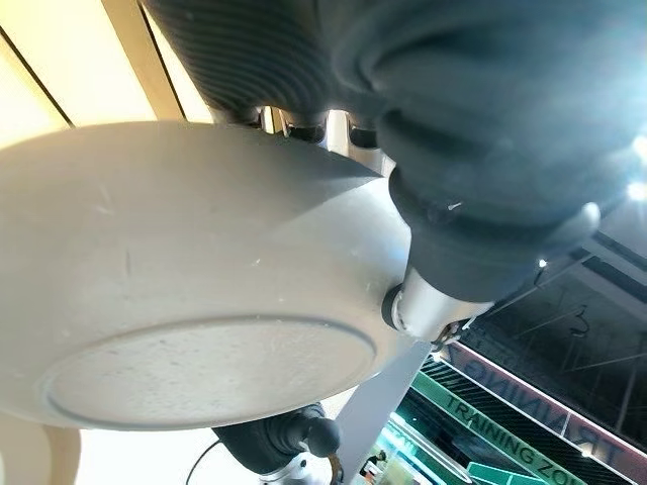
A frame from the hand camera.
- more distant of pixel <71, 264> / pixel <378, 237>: pixel <378, 237>
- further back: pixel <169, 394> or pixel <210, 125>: pixel <169, 394>
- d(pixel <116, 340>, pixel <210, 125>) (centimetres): 6.3
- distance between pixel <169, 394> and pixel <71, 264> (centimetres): 8.8
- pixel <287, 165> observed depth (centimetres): 8.4
